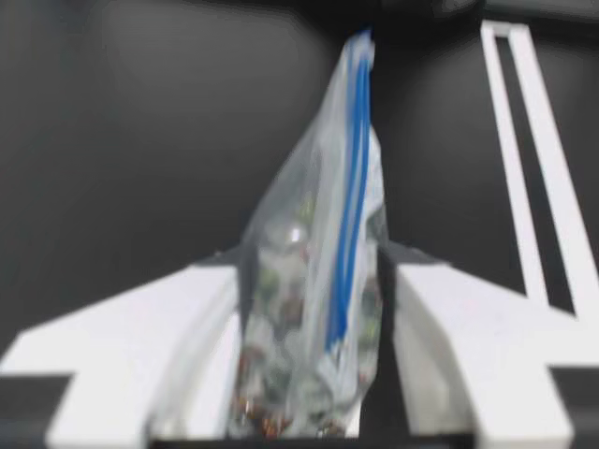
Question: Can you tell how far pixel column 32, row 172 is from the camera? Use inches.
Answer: 14.9 inches, roughly.

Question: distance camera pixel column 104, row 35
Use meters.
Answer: It's roughly 0.491 meters from the lens.

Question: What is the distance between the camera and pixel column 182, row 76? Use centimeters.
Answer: Looks like 45.7 centimeters.

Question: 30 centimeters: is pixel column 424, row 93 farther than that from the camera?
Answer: Yes

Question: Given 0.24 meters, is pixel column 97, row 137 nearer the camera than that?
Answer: No

